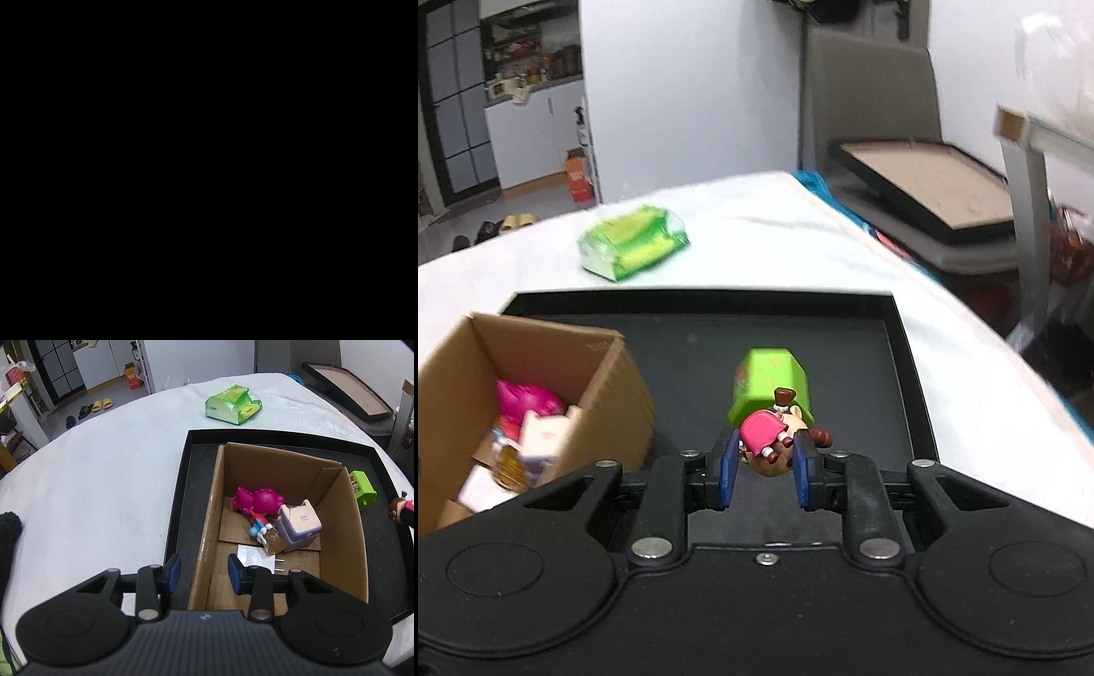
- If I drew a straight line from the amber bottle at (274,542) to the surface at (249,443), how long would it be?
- 8.6 inches
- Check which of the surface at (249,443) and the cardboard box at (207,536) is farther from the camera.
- The surface at (249,443)
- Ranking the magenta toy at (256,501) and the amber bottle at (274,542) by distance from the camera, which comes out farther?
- The magenta toy
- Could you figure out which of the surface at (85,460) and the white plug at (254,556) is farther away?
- The surface at (85,460)
